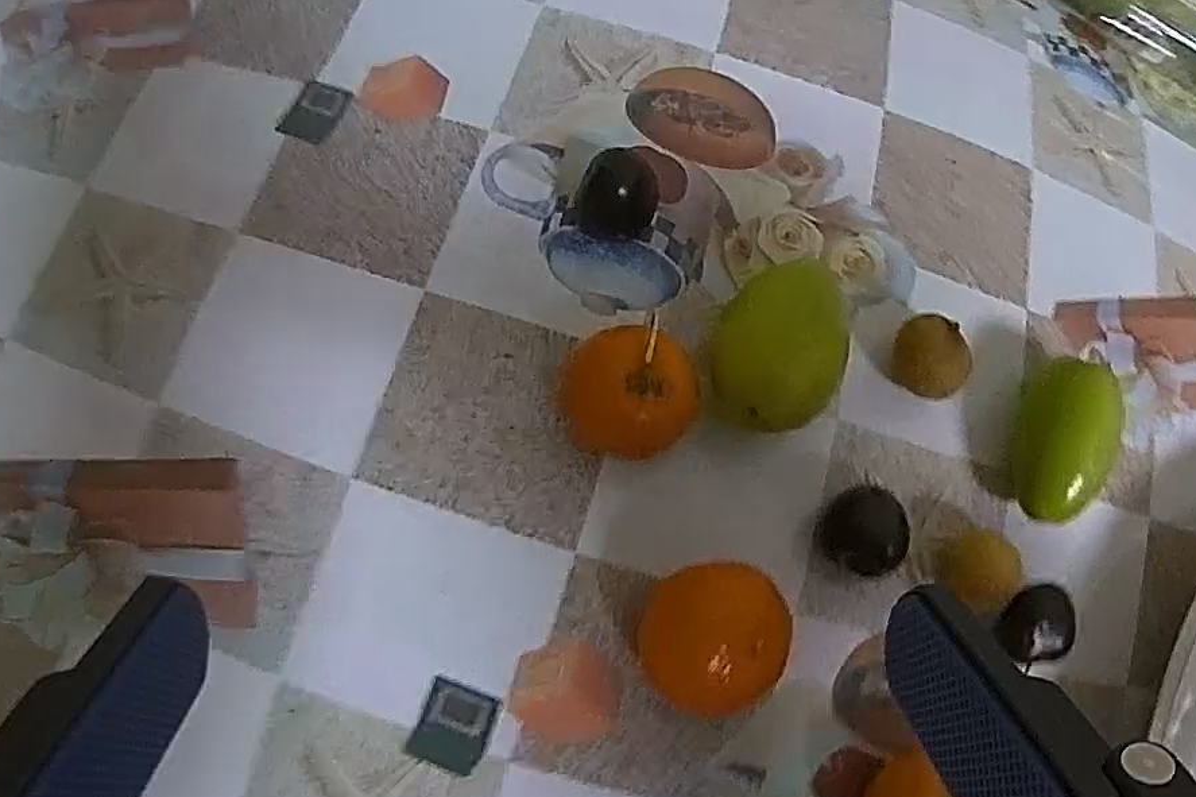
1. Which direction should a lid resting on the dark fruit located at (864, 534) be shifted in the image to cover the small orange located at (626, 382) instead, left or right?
left
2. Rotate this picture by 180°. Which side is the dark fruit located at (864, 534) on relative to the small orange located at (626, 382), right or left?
left
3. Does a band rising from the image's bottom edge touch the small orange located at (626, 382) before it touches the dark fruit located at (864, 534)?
no
